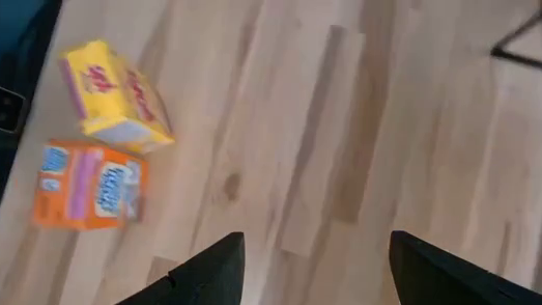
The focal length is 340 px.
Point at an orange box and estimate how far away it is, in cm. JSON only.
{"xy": [92, 177], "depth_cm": 28.1}
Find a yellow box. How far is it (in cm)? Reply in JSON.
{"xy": [115, 98], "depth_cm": 27.1}
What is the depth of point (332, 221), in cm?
39.9
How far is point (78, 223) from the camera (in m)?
0.273
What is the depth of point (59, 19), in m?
0.398
